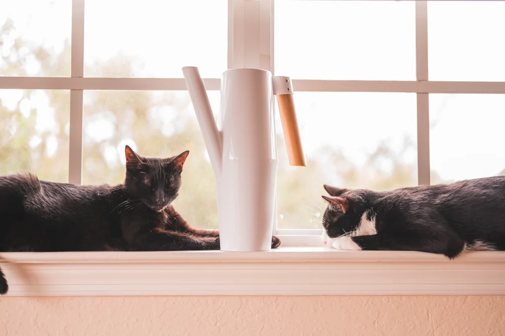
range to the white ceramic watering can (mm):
849
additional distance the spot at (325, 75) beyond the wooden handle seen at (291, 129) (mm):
158
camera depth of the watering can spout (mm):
862
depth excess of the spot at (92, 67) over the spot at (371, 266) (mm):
180
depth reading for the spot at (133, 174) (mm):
932
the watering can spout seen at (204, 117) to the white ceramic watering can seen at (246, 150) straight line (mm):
88
